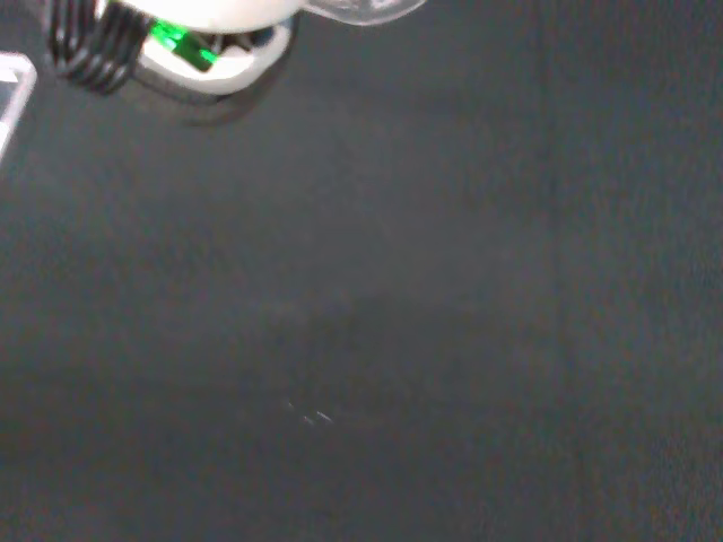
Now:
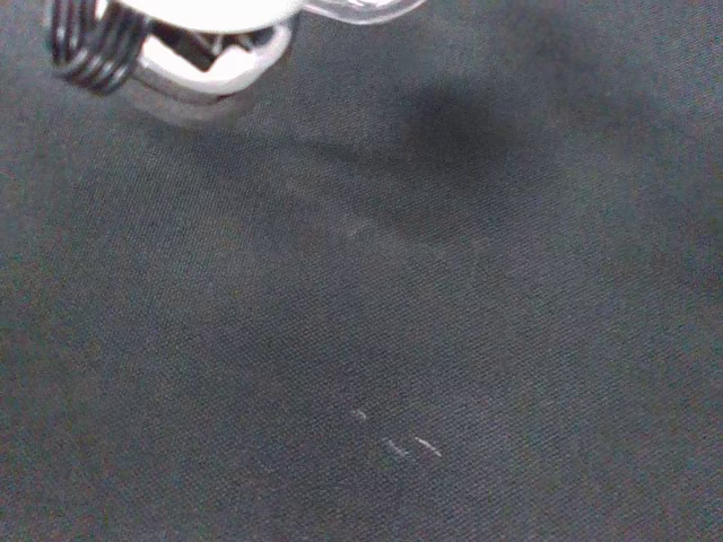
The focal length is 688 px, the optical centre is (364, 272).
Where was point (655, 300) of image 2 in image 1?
[451, 333]
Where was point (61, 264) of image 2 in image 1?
[123, 344]
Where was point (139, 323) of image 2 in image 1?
[171, 372]
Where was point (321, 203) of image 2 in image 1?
[266, 296]
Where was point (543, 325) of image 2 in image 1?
[392, 352]
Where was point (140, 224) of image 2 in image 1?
[165, 317]
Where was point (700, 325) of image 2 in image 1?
[476, 344]
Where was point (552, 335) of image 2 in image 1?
[397, 357]
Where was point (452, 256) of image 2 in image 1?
[341, 319]
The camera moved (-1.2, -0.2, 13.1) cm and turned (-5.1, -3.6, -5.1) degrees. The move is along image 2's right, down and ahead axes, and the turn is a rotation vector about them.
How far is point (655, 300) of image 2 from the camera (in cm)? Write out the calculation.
In image 1: (451, 333)
Lens distortion: small
With the camera's turn undone = (451, 333) rotated by (5.1, 3.6, 5.1) degrees = (492, 281)
Shift in x = 492 - 655 = -163 px
Pixels from centre = 492 - 364 = 128 px
Depth = (focal length · move right - pixels from centre · move ahead) / shift = (688 · (-1.2) - 128 · 13.1) / (-163) = (-825.6 - 1676.8) / (-163) = -2502.4 / (-163) = 15.4 cm
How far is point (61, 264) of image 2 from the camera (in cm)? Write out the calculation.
In image 1: (123, 344)
Lens distortion: small
With the camera's turn undone = (123, 344) rotated by (5.1, 3.6, 5.1) degrees = (169, 262)
Shift in x = 169 - 61 = 108 px
Pixels from centre = 169 - 364 = -195 px
Depth = (focal length · move right - pixels from centre · move ahead) / shift = (688 · (-1.2) - (-195) · 13.1) / 108 = (-825.6 - (-2554.5)) / 108 = 1728.9 / 108 = 16.0 cm
